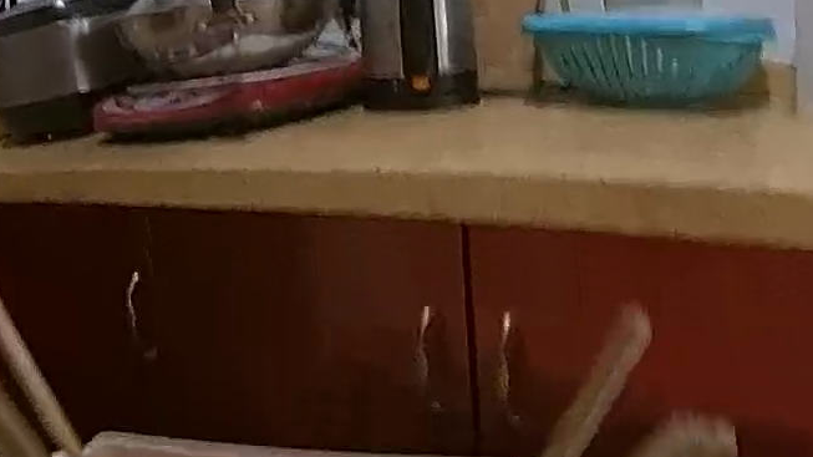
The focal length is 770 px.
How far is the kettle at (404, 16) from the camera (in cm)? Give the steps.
Actual span ≈ 13.6 cm
Opposite edges: (360, 17), (472, 15)
Apparent span = √((472 - 360)² + (17 - 15)²) = 112 px
Distance from the camera = focal length × actual span / apparent span = 770 × 13.6 / 112 = 93.5 cm
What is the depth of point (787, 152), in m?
0.601
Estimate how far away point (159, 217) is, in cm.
72.9
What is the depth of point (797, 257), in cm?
50.6
